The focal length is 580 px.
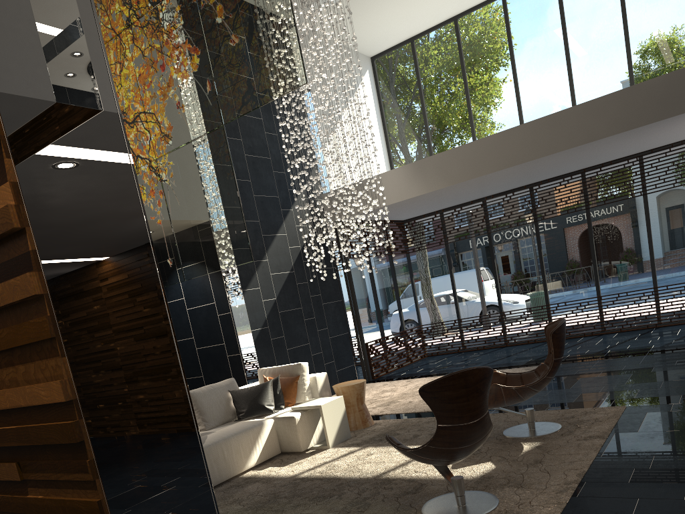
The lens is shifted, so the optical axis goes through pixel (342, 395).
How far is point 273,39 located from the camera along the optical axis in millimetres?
2183

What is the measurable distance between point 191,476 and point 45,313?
535 mm

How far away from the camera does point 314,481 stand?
4.85 metres

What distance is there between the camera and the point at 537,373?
511 cm

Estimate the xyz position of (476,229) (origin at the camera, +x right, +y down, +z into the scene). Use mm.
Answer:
(2526, -3133, 10864)

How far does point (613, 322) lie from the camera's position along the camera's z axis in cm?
988

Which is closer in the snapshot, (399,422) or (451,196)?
(399,422)

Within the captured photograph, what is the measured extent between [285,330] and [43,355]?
7.29 m

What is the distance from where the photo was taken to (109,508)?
4.34 ft

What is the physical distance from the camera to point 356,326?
1007 cm

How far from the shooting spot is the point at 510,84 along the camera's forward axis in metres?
9.95

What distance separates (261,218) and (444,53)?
5.18 meters

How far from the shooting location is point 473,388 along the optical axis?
3196mm

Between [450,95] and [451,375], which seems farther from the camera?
[450,95]

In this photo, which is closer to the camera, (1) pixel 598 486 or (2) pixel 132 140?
(2) pixel 132 140

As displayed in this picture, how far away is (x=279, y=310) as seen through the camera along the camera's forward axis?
846cm

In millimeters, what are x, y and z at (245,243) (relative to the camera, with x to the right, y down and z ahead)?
(-421, -659, 2497)

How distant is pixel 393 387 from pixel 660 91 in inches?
200

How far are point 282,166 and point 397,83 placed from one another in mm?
3908

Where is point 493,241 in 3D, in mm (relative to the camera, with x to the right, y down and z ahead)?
(2812, -2864, 10752)

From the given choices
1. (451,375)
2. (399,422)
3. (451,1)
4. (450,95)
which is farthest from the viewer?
(450,95)

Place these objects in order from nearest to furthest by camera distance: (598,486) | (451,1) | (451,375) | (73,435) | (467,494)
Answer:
(73,435)
(451,375)
(598,486)
(467,494)
(451,1)

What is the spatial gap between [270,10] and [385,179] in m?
7.32
